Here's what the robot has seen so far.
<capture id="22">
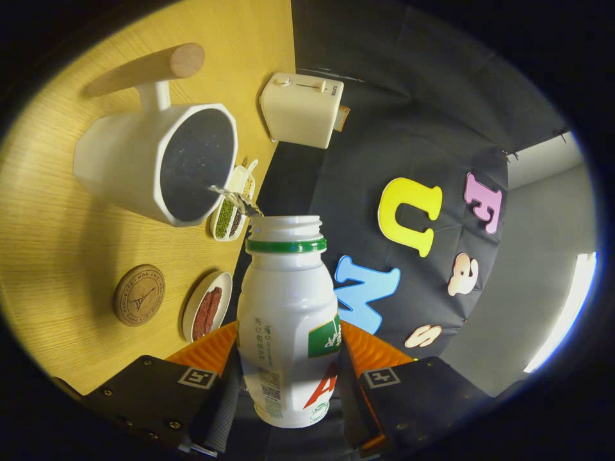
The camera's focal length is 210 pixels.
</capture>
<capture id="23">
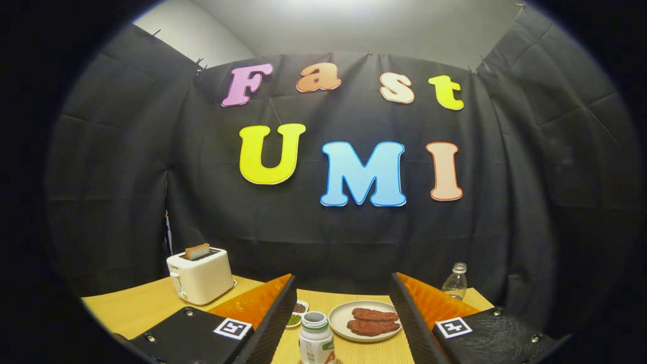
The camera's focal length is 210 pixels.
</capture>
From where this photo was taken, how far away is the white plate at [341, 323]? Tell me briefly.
Close to 40.1cm.

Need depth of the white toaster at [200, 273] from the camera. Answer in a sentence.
It's about 46.0cm away.

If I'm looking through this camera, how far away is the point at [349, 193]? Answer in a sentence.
It's roughly 79.5cm from the lens.

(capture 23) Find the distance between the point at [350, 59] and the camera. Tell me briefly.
Close to 89.0cm.

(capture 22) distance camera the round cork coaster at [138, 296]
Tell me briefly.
Close to 16.3cm.

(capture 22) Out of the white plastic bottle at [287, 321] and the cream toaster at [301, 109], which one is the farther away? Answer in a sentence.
The cream toaster, it's more distant.

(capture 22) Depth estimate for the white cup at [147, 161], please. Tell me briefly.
Looks like 6.2cm.

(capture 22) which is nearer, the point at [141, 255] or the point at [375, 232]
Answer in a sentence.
The point at [141, 255] sits closer.

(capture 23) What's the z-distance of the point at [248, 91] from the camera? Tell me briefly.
Around 94.6cm.

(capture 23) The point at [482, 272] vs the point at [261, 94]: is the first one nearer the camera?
yes

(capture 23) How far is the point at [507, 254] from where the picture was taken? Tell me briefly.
About 54.1cm from the camera.

